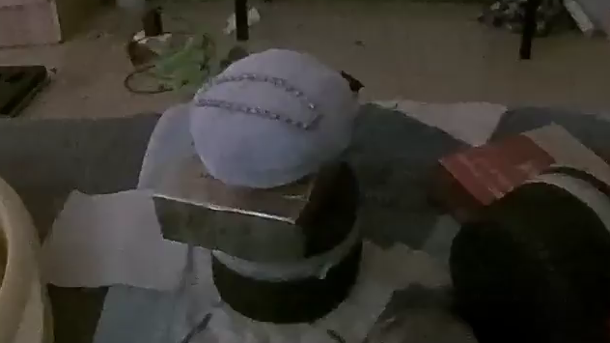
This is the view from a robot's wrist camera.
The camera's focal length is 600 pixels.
Seen by the camera, which item is not farther left, the black cylinder at (538, 260) or the blue cap at (274, 129)?
Answer:
the black cylinder
If this photo were rotated 180 degrees, would the black cylinder at (538, 260) end up right of centre?
Answer:
no
Sliding a ruler held flat across the picture from its bottom edge upward, which of the blue cap at (274, 129) or the black cylinder at (538, 260) does the ruler reach first?
Answer:
the black cylinder
